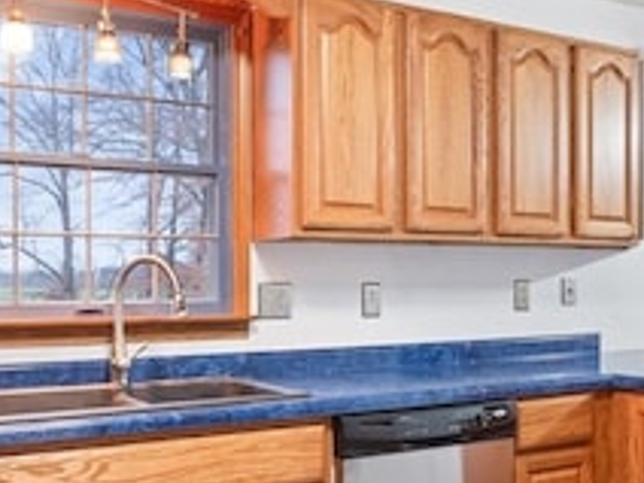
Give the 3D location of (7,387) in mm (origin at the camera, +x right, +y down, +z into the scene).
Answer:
(-871, 413, 2498)

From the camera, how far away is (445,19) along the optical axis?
3050 millimetres

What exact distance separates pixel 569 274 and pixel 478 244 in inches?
24.7

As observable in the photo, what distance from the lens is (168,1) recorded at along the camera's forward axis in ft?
9.54

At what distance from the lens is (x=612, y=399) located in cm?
289

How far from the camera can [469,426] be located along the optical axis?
2.55 meters

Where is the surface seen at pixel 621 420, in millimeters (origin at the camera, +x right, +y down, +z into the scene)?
(985, 591, 2851)

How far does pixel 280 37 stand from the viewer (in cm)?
284

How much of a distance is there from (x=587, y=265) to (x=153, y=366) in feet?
6.27

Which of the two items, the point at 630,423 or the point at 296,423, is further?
the point at 630,423

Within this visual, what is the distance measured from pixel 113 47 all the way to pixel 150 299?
77cm

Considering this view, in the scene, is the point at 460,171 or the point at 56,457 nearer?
the point at 56,457

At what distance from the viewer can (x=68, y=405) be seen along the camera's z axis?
2.48 metres

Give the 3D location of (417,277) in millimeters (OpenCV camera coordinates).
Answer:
(357, 142, 3272)

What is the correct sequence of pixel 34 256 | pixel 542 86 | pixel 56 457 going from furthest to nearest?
pixel 542 86 → pixel 34 256 → pixel 56 457

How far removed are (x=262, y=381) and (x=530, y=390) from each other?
0.85m

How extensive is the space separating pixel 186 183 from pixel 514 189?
1.14m

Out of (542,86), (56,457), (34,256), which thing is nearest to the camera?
(56,457)

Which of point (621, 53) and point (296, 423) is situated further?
point (621, 53)

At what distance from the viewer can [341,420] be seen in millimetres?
2367

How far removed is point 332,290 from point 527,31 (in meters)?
1.14

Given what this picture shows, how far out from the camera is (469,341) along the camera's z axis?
333 cm

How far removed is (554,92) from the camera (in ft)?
10.7
